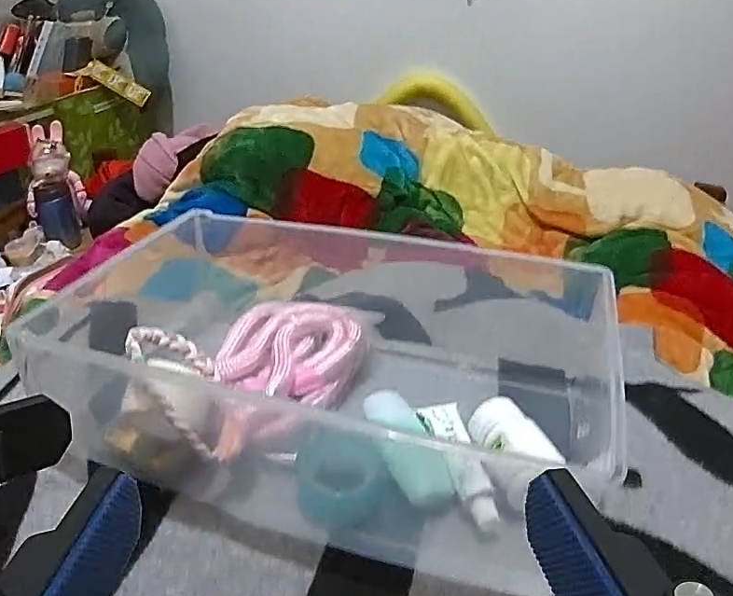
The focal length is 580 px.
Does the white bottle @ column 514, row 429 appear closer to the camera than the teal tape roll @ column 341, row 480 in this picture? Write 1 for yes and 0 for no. 0
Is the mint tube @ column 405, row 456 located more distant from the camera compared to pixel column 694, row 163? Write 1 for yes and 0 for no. 0
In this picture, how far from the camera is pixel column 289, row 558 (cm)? approx. 21.0 cm
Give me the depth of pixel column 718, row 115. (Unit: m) approx. 1.421 m
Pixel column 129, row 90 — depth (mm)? approx. 1605 mm
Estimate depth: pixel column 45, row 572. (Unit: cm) approx. 7.0 cm
